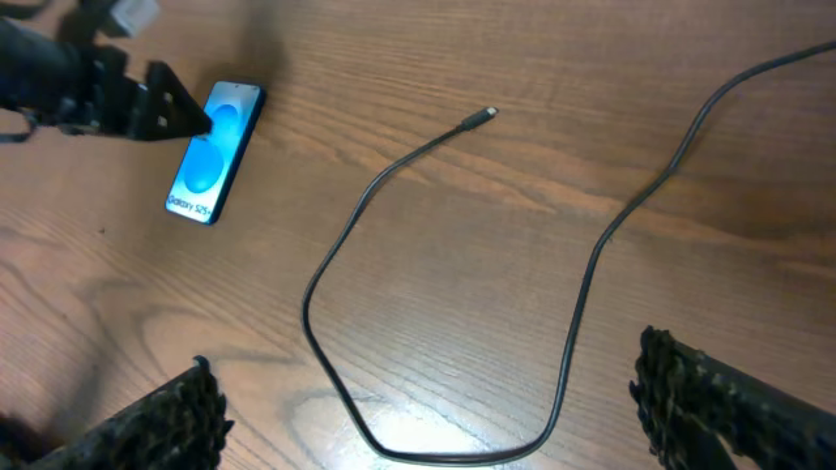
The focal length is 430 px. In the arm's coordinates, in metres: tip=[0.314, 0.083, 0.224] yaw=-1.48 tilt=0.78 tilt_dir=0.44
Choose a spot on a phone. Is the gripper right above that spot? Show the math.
Phone: at (233, 106)
Spot straight below the gripper: (516, 370)
Error right in the image ≈ -0.279 m
Error up in the image ≈ 0.263 m
Image right, in the arm's axes = (cos(yaw), sin(yaw)) = (cos(-1.48), sin(-1.48)) = (0.091, -0.996)
Image up, in the arm's axes = (-sin(yaw), cos(yaw)) = (0.996, 0.091)
Move = error right × image right + error up × image up = -0.279 × (0.091, -0.996) + 0.263 × (0.996, 0.091) = (0.237, 0.302) m
Target = tip + move = (0.314, 0.083) + (0.237, 0.302) = (0.551, 0.385) m
Distance to move = √(0.237² + 0.302²) = 0.384 m
Lined up (within 0.02 m)? 0.384 ≥ 0.02, so no
